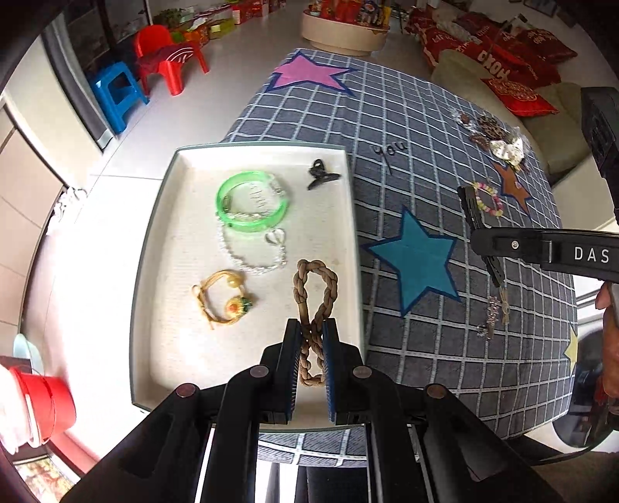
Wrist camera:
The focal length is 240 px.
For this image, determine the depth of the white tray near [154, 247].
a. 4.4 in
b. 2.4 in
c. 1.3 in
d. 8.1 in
d.
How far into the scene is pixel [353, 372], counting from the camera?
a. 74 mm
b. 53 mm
a.
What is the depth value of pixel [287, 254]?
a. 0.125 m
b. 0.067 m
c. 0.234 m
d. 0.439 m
c.
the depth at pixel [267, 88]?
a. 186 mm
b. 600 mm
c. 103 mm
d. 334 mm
d.
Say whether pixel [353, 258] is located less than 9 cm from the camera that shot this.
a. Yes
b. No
b.
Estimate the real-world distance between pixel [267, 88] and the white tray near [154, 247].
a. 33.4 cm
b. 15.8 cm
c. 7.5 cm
a.
